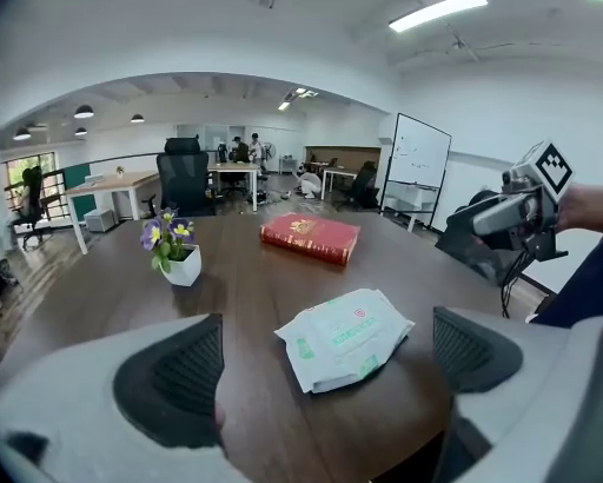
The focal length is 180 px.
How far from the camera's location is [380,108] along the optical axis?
2758mm

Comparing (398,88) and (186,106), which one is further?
(186,106)

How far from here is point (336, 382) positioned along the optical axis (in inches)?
7.48

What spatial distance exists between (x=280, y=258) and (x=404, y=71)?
15.128 ft

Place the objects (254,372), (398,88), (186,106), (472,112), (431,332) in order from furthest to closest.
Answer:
(186,106)
(398,88)
(472,112)
(431,332)
(254,372)

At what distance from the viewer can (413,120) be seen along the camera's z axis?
5.836 ft

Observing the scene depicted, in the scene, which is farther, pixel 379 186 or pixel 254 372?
pixel 379 186

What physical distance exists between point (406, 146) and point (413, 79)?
2.15 metres

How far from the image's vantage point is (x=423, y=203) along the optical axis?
2.51 meters

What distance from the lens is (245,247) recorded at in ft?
1.70

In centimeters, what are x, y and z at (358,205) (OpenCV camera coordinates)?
(128.2, -81.3, 381.6)

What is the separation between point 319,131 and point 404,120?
400.6cm

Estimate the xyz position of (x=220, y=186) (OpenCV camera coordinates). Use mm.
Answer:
(-1867, -1221, 3864)

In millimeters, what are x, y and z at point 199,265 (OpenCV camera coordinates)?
(-234, 57, 391)

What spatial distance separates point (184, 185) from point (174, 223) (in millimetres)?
1690

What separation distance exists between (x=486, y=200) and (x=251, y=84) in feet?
21.39

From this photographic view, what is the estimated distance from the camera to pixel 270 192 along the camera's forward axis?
447.6cm

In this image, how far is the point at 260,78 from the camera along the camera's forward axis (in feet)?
6.80

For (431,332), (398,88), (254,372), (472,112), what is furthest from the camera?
(398,88)

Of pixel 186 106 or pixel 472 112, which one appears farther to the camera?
pixel 186 106

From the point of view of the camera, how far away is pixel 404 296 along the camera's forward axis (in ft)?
1.16

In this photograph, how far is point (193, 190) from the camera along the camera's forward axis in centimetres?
167.0

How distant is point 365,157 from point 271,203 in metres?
2.63
